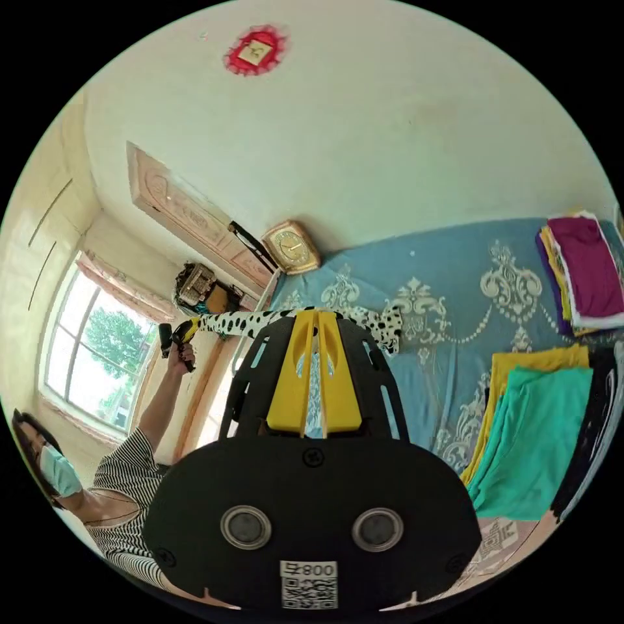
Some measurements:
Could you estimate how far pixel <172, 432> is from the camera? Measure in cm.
268.7 cm.

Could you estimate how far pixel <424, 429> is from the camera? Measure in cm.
44.1 cm.

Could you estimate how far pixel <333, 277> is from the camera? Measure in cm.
111.3 cm.

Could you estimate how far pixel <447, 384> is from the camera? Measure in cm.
46.4 cm.

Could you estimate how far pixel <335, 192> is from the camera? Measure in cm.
82.3 cm.

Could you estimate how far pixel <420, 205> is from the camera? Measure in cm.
68.7 cm.

